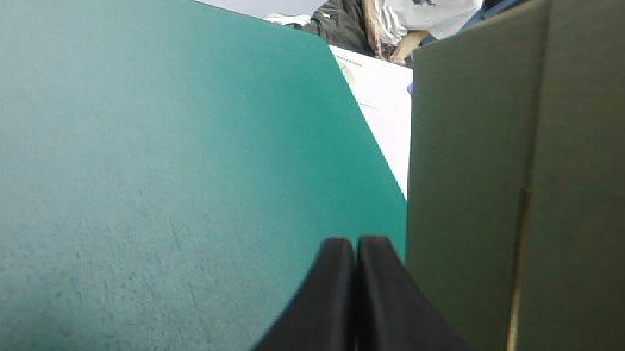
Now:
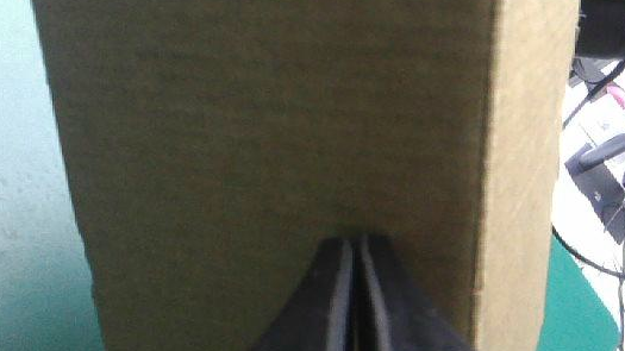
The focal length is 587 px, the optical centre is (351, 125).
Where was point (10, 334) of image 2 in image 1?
out of view
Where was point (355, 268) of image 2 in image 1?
on the gripper
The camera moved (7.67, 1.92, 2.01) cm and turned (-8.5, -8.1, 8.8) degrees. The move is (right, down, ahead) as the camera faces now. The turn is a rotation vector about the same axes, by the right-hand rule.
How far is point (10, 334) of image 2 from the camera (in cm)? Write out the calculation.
Same point in image 1: out of view, so can't triangulate
Estimated depth: about 37.0 cm
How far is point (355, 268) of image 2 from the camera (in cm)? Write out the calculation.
Same point in image 1: it moves with the camera, so can't triangulate
Estimated depth: about 10.6 cm
